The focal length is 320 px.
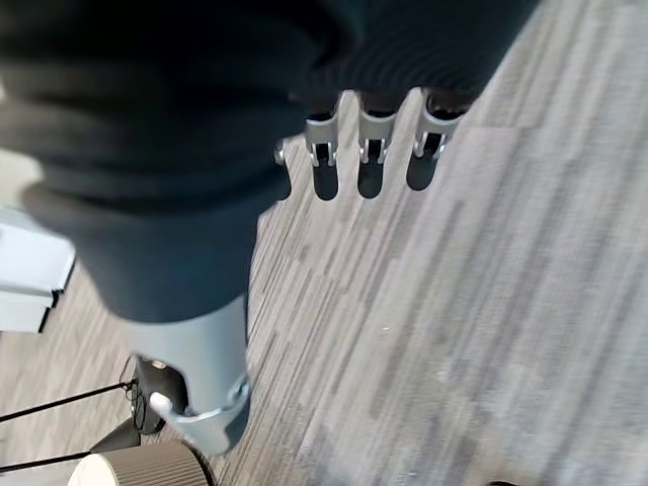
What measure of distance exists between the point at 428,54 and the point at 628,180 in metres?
0.623

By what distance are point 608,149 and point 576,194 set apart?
3.19 inches

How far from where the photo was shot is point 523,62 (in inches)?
23.80

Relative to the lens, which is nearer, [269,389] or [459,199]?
[459,199]

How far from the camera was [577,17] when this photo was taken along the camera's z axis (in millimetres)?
560

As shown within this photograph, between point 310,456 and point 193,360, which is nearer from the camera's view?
point 193,360

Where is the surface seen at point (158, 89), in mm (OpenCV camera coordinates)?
(-18, -20, 38)

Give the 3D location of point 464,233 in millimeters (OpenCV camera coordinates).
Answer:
(294, -48, 611)

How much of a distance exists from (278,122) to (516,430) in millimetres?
620

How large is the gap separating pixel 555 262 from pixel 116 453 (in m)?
1.147

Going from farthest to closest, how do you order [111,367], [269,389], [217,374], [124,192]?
[111,367]
[269,389]
[217,374]
[124,192]

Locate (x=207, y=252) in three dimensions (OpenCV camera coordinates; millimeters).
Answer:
(-16, -1, 50)

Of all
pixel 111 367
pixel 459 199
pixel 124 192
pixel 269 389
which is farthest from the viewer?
pixel 111 367

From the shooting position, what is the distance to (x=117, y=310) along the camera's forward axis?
0.054m

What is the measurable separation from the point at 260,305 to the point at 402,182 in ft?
1.671

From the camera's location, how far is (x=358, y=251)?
752 millimetres

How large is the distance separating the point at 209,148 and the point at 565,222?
635mm

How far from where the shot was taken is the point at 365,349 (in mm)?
689

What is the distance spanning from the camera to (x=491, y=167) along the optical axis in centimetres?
60.4

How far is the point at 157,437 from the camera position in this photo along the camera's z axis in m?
1.085

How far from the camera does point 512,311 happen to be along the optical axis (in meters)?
0.534

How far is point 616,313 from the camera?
451 mm

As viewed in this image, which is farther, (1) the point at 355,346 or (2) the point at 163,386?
(1) the point at 355,346
